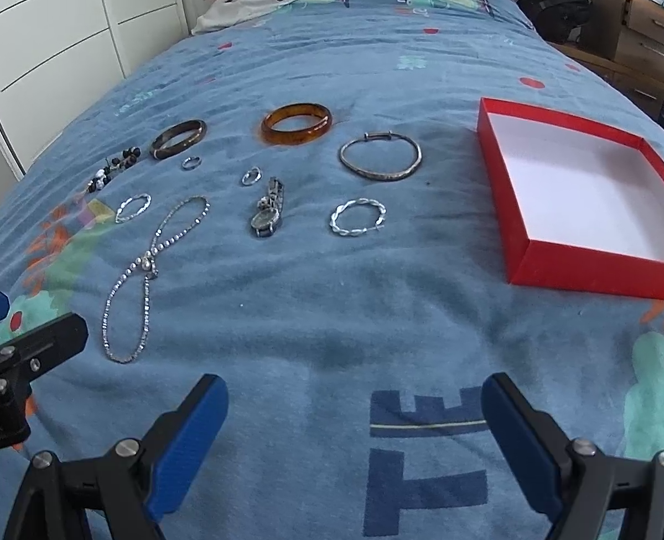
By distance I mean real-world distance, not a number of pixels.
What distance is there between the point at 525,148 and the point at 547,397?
0.806ft

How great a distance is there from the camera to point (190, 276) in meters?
0.230

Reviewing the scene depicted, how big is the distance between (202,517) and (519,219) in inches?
9.25

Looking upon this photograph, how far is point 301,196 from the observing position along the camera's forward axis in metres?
0.262

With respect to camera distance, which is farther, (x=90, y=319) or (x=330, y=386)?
(x=90, y=319)

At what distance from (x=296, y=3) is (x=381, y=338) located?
4.694 ft

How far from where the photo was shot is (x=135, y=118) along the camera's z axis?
46.2 centimetres

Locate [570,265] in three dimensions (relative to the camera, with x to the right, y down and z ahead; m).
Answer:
(0.134, -0.004, 0.158)

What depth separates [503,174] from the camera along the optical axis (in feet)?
0.667

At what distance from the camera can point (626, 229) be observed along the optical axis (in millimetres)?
204

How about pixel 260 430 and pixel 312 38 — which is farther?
pixel 312 38

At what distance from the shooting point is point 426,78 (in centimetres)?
41.4

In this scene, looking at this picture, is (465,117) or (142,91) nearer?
(465,117)

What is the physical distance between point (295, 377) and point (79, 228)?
0.300 m

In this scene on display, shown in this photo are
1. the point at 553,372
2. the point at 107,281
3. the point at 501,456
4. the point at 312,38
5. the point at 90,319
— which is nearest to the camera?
the point at 501,456

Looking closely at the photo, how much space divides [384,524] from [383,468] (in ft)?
0.093

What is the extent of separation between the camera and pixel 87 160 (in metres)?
0.390

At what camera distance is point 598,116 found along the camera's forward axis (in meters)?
0.331

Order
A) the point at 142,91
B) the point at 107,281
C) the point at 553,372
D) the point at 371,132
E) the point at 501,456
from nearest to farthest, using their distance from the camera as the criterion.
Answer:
1. the point at 501,456
2. the point at 553,372
3. the point at 107,281
4. the point at 371,132
5. the point at 142,91

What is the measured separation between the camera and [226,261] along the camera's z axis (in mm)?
233

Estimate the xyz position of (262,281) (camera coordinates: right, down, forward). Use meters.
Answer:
(-0.045, 0.007, 0.215)

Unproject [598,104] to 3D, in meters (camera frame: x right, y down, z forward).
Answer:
(0.413, -0.267, 0.364)

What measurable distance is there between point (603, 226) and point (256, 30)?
1.069 meters
